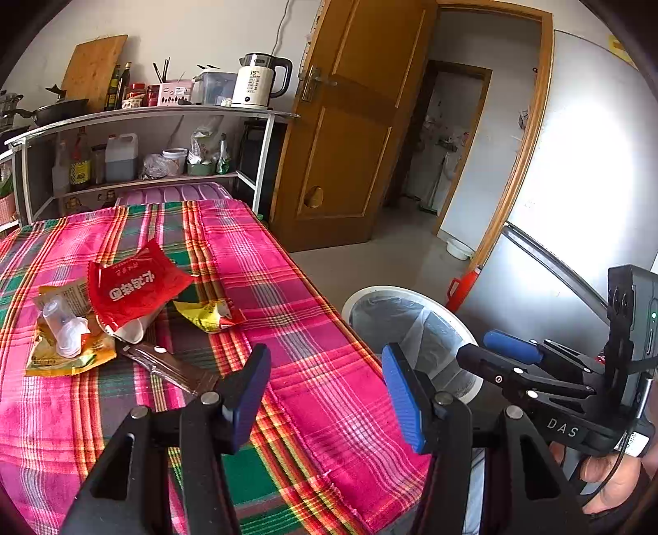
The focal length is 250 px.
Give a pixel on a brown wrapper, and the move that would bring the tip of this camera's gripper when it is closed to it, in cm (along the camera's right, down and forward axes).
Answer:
[173,368], offset (-11.7, 3.1, 3.1)

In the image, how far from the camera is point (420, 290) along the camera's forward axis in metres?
1.45

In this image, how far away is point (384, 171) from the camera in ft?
4.76

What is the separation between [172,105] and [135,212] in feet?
1.71

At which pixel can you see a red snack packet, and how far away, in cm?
[132, 284], 17.1 cm

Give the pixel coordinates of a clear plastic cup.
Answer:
(64, 329)

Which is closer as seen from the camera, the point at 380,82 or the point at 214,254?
the point at 214,254

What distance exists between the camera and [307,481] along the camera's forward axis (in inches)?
5.02

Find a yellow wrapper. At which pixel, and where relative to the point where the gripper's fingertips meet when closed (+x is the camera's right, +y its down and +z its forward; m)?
[208, 315], offset (-0.096, -0.008, 0.061)

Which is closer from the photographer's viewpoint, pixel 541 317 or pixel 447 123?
pixel 541 317

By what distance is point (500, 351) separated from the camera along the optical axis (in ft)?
0.58

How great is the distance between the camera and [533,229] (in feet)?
1.66

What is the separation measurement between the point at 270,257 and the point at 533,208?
0.68 meters

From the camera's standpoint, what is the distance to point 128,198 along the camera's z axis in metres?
0.81

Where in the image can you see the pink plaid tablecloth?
(313, 329)

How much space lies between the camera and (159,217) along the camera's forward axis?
36.2 centimetres

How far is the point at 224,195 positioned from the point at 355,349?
3.389 feet

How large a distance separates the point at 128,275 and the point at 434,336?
47.0 cm

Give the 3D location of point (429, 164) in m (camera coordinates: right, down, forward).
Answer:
(1.467, -1.658, 3.059)

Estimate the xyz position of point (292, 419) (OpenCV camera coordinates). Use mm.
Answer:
(-24, 100, 166)

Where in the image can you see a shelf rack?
(165, 119)

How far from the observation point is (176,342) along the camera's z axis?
0.19m

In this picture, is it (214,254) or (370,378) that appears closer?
(370,378)
